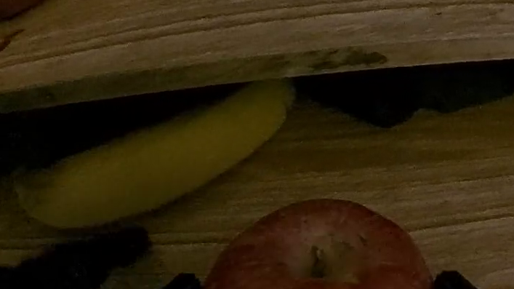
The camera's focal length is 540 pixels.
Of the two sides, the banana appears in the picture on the left.
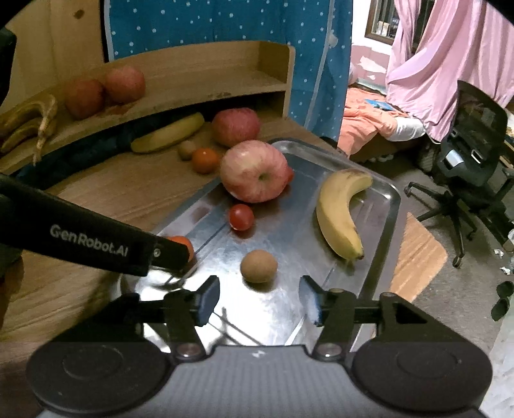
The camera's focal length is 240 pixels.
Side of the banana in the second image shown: right.
